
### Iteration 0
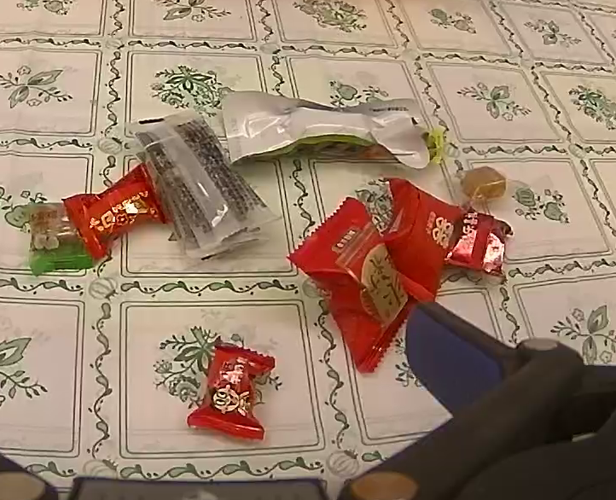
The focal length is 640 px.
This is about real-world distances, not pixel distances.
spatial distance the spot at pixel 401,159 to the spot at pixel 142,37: 18.5 centimetres

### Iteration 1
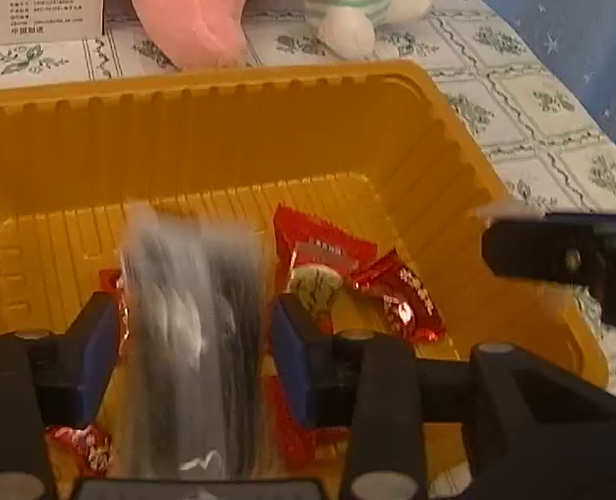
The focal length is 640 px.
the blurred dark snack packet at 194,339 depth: 14.5 centimetres
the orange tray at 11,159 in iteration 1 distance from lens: 27.8 centimetres
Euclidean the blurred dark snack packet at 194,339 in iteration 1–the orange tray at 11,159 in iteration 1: 18.7 centimetres
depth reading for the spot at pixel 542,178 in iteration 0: 38.8 centimetres
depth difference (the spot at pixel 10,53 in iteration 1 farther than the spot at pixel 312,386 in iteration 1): 28.3 centimetres
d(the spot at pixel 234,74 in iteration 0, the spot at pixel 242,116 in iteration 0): 5.4 centimetres
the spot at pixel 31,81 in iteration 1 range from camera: 37.0 centimetres
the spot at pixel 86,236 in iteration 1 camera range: 30.9 centimetres
